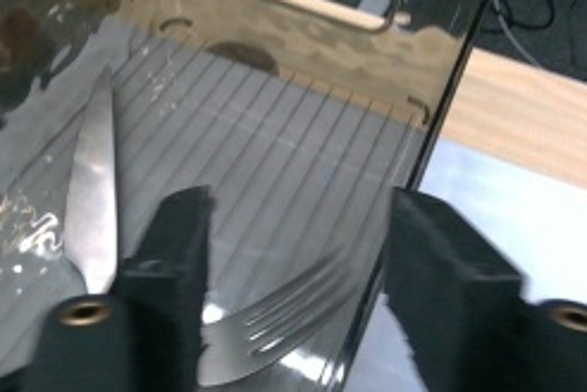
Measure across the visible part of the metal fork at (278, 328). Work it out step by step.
Real size: about 2.0 cm
Edges: (261, 300), (290, 349)
Size in pixels = sqrt((290 - 261)^2 + (349 - 300)^2) = 57 px
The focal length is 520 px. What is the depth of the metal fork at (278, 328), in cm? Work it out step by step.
Depth = focal length * real size / size in pixels = 520 * 2.0 / 57 = 18.2 cm
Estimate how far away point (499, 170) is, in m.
0.228
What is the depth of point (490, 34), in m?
1.308
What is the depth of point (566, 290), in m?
0.198
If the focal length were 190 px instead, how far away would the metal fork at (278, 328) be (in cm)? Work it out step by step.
Depth = focal length * real size / size in pixels = 190 * 2.0 / 57 = 6.7 cm
